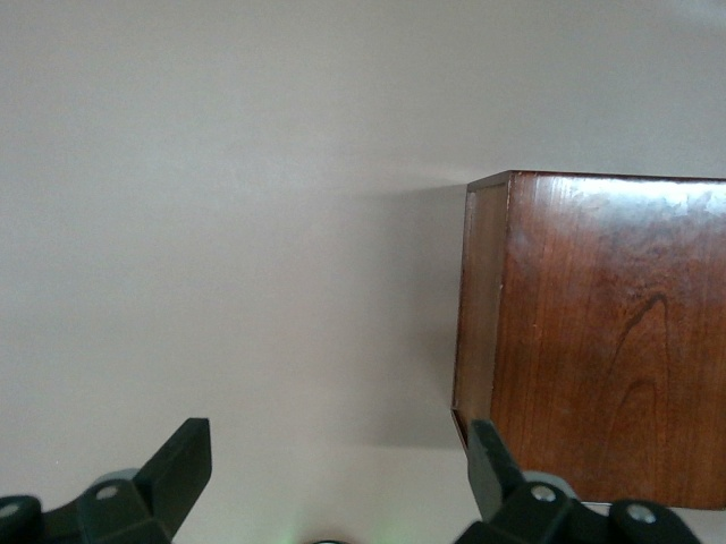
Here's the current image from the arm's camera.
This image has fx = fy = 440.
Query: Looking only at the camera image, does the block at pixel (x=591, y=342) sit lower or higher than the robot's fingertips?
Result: The block at pixel (x=591, y=342) is higher in the camera image.
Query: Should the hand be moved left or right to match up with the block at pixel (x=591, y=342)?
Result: For the block at pixel (x=591, y=342), it's right.
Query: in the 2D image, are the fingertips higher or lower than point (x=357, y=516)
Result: In the 2D image, the fingertips appear higher than point (x=357, y=516).
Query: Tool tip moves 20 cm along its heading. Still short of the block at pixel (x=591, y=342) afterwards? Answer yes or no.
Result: Yes.
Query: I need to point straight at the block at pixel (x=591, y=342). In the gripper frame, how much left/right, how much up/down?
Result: Go 23.5 cm to the right and 2.8 cm down.
